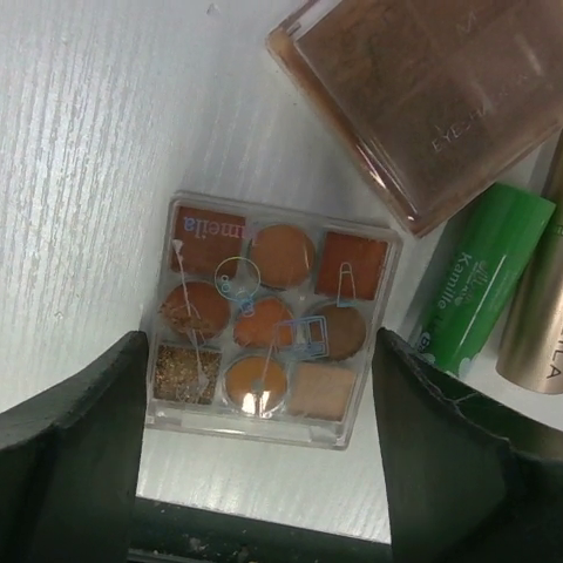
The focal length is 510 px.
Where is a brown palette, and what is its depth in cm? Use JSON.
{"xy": [275, 276], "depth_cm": 14.1}
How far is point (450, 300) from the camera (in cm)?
14.5
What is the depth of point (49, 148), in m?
0.135
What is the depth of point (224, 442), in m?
0.166
